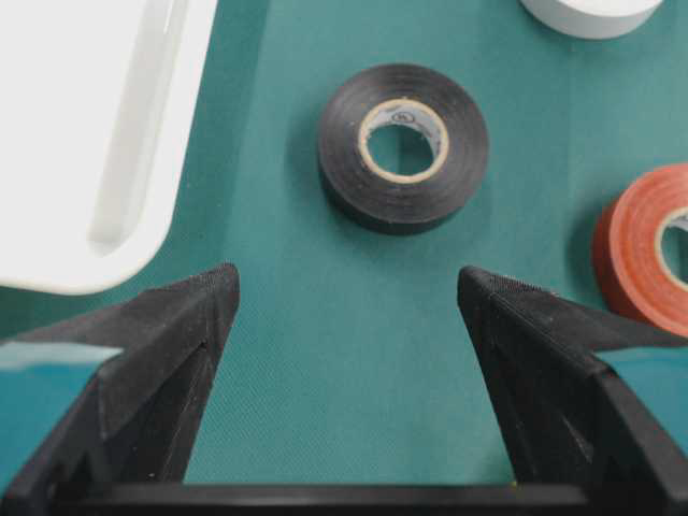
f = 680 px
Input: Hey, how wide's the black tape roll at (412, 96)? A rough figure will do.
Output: 7 centimetres
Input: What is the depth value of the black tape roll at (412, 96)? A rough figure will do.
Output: 28 centimetres
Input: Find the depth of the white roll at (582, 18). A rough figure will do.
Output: 30 centimetres
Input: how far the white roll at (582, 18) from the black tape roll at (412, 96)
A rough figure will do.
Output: 9 centimetres
